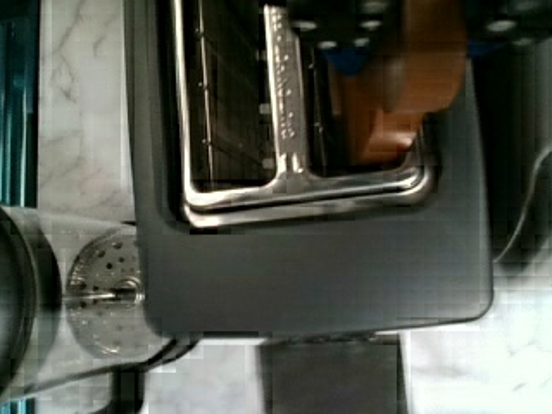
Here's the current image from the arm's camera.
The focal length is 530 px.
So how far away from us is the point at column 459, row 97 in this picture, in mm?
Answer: Close to 190mm.
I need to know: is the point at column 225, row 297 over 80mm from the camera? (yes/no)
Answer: Yes.
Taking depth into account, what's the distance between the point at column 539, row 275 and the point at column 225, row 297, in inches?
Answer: About 5.4in apart.
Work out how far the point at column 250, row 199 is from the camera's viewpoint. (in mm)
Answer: The camera is 207mm from the point at column 250, row 199.
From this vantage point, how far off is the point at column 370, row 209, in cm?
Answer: About 19.4cm from the camera.
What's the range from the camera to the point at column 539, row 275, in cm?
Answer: Maybe 23.0cm.
